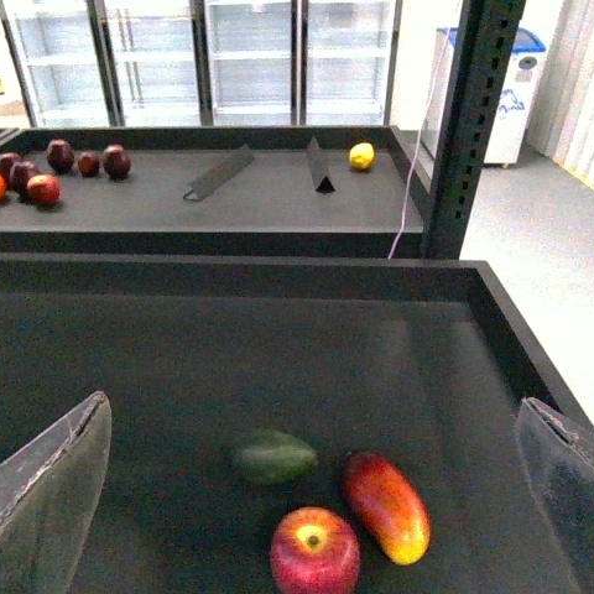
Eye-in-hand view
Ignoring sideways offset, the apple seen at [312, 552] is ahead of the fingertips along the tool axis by 7 inches.
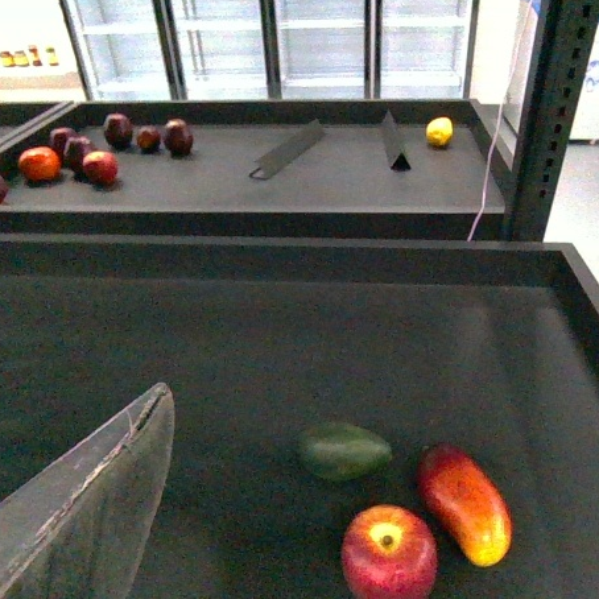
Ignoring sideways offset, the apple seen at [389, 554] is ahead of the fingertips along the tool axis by 7 inches.
